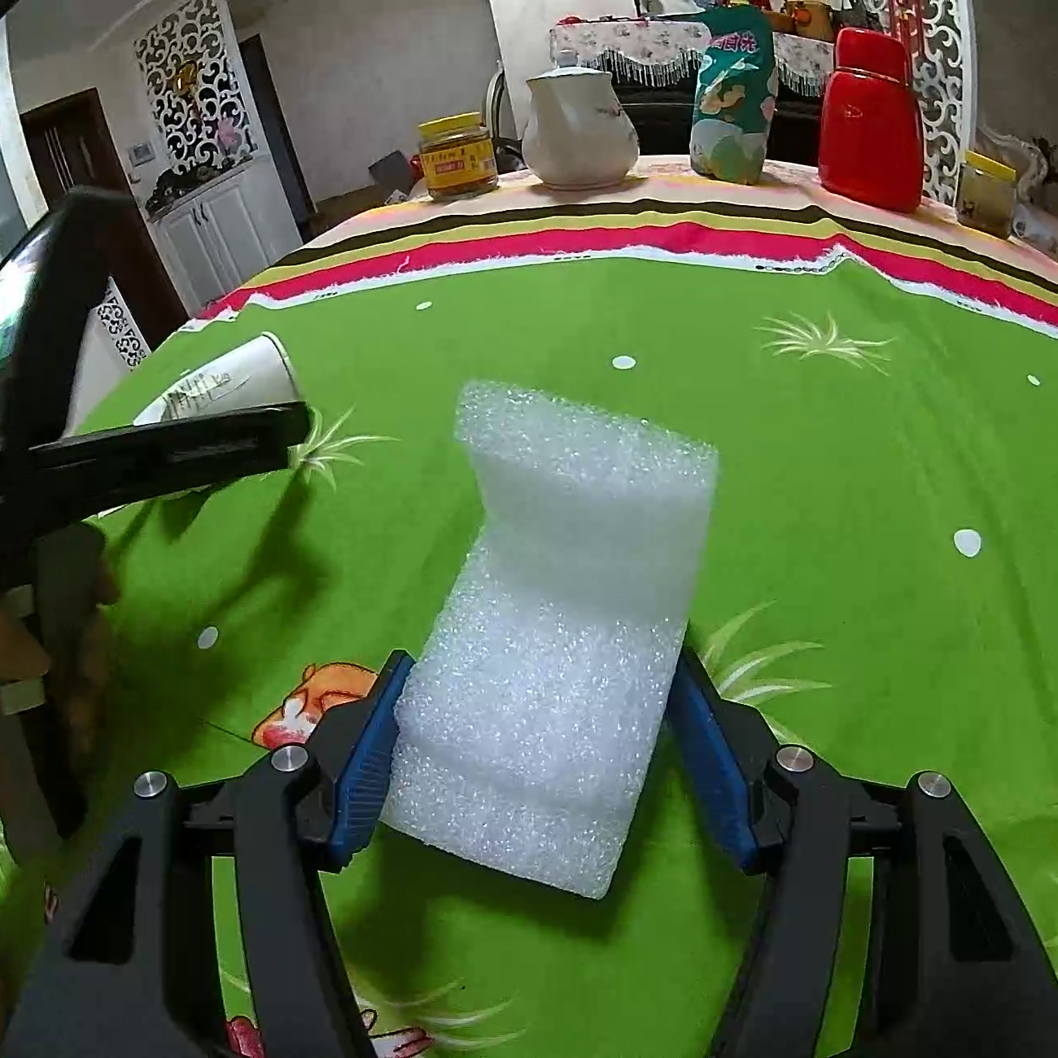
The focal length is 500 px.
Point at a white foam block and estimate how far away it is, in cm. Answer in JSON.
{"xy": [564, 627], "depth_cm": 9.7}
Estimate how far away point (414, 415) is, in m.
0.208
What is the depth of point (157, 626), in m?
0.156
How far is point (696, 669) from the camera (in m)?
0.098
